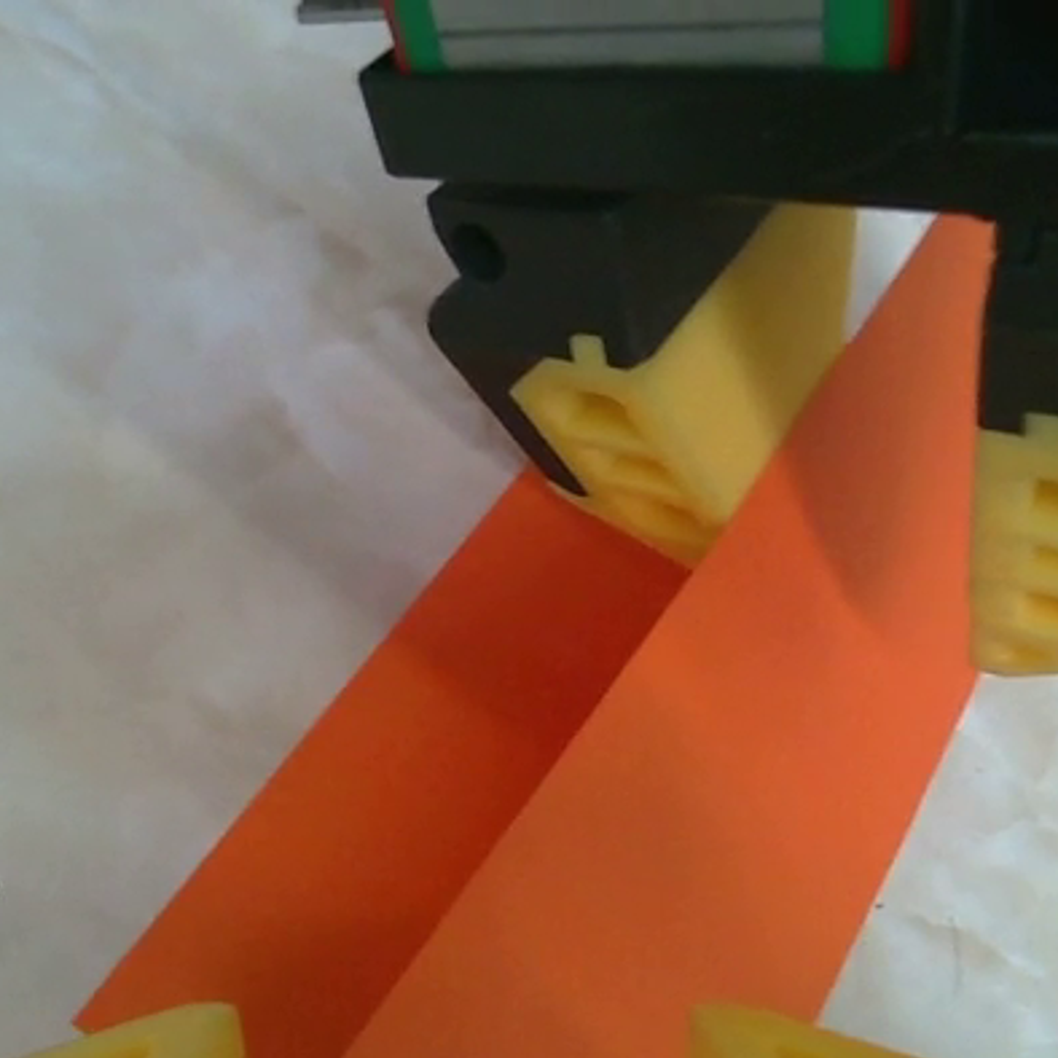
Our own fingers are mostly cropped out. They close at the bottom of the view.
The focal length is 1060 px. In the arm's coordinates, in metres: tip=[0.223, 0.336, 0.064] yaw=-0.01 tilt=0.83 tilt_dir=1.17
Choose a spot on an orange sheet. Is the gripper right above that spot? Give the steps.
Orange sheet: pixel (347, 857)
Spot straight below the gripper: (428, 1048)
Offset right in the picture ~ 0.005 m, ignoring height (the point only appears left of the landing spot because of the viewpoint)
Offset up in the picture ~ 0.024 m
Picture right, in the arm's axes = (cos(yaw), sin(yaw)) = (cos(-0.01), sin(-0.01)) = (1.000, -0.010)
Picture up, in the arm's axes = (-sin(yaw), cos(yaw)) = (0.010, 1.000)
Move = offset right * picture right + offset up * picture up = 0.005 * (1.000, -0.010) + 0.024 * (0.010, 1.000) = (0.005, 0.024) m
Target = tip + move = (0.223, 0.336) + (0.005, 0.024) = (0.228, 0.360) m
Length of the move = sqrt(0.005**2 + 0.024**2) = 0.025 m
Lined up (within 0.02 m)? 0.025 >= 0.02, so no
